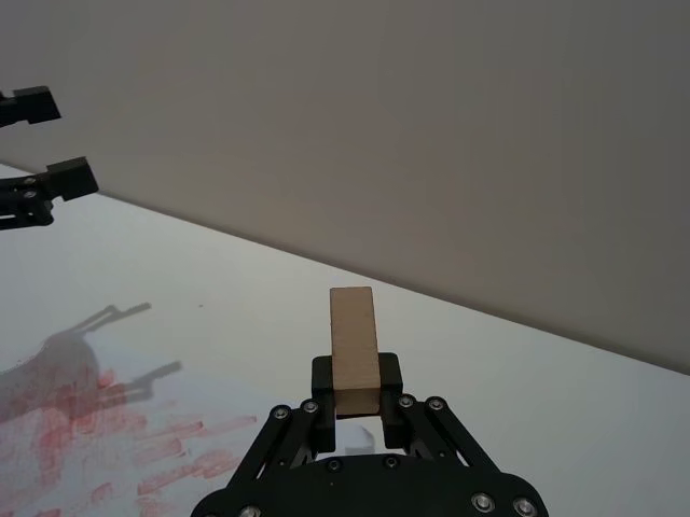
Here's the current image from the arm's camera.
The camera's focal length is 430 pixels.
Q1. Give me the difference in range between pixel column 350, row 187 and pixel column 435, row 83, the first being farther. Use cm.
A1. 9.0

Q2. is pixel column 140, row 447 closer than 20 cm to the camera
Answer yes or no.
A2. No.

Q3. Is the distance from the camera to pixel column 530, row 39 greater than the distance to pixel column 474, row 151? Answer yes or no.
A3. No.

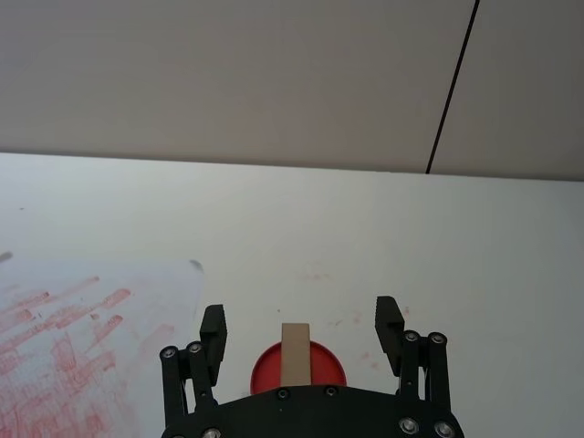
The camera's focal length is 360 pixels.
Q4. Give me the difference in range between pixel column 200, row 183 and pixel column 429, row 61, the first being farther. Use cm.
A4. 6.4

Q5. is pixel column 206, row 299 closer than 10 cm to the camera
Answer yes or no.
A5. No.

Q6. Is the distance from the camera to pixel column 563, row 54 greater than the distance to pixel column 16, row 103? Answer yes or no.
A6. No.

